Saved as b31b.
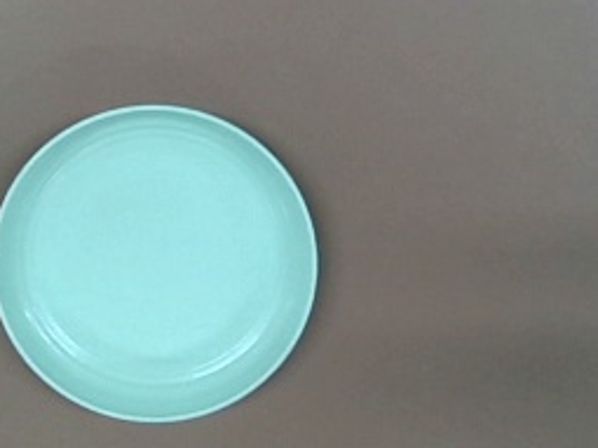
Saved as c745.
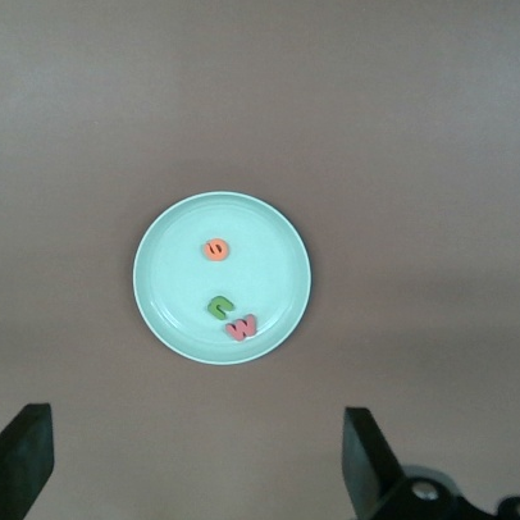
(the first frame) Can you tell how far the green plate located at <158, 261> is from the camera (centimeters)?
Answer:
57.2 centimetres
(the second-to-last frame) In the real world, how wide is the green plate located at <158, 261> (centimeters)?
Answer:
20.0 centimetres
